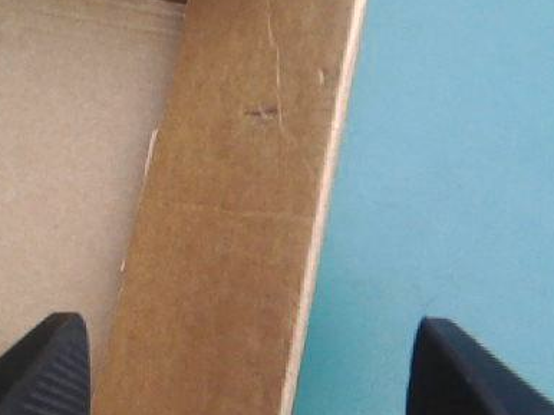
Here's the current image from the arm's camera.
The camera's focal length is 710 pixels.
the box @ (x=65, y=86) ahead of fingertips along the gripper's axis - 20.7 centimetres.
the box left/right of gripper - Left.
